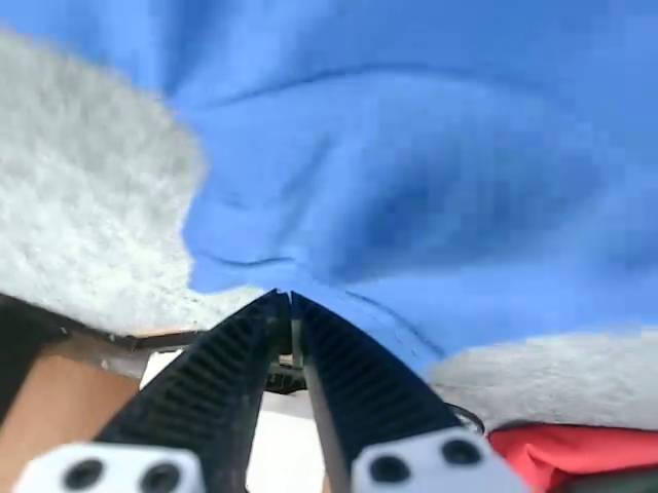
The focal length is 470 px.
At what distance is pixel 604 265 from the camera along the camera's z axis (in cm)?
12.2

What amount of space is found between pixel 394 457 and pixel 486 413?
16.7 centimetres

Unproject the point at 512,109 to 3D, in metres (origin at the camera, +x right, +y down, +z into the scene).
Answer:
(0.037, -0.026, 0.091)

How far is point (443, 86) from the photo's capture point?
90 millimetres

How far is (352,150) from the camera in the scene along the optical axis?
4.12 inches

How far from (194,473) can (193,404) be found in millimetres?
18

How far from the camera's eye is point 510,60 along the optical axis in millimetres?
84

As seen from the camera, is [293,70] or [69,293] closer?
[293,70]

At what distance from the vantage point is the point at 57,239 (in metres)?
0.150

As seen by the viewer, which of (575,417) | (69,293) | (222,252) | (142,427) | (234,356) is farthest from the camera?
(575,417)

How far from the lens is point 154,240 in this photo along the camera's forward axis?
0.469 feet

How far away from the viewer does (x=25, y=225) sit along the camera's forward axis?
0.145m

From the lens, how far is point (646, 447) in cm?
20.6

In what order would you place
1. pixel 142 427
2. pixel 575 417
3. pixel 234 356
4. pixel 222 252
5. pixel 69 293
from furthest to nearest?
pixel 575 417
pixel 69 293
pixel 222 252
pixel 234 356
pixel 142 427

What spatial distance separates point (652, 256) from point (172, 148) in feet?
0.395

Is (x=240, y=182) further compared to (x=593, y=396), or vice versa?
(x=593, y=396)

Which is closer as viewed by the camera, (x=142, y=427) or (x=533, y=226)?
(x=142, y=427)

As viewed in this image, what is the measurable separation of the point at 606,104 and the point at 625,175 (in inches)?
0.78

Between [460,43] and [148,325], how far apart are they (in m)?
0.161

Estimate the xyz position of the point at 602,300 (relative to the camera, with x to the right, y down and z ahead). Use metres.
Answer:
(0.079, 0.017, 0.132)

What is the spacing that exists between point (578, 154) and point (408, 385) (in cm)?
5.9

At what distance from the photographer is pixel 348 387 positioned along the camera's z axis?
95 mm

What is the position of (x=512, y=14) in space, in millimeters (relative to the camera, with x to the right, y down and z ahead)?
(31, -37, 77)
